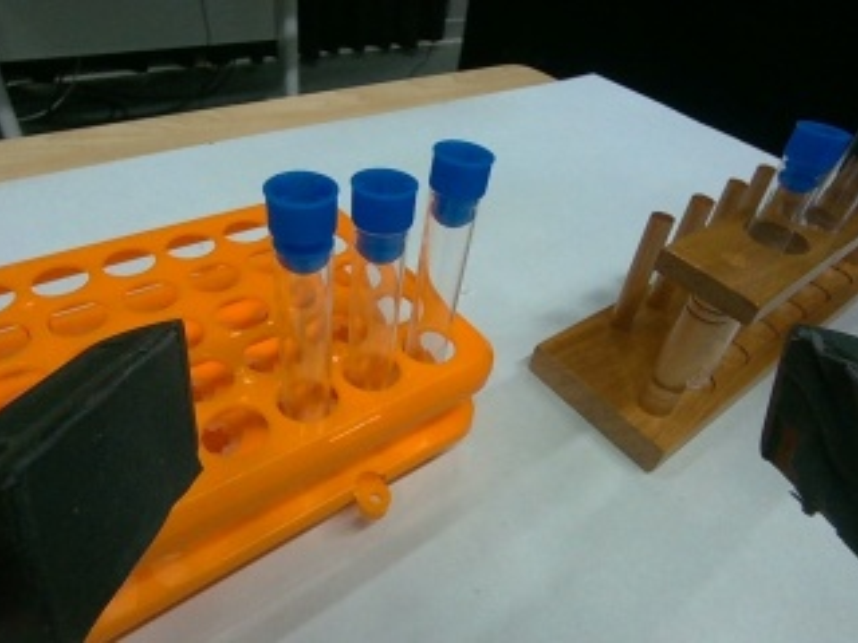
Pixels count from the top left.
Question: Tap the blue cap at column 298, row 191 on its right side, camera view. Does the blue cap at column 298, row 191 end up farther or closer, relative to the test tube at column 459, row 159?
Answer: farther

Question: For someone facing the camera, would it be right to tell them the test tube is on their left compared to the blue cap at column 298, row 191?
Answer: yes

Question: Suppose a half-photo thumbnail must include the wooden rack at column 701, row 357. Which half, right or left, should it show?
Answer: right

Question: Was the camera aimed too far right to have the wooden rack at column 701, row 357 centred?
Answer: no

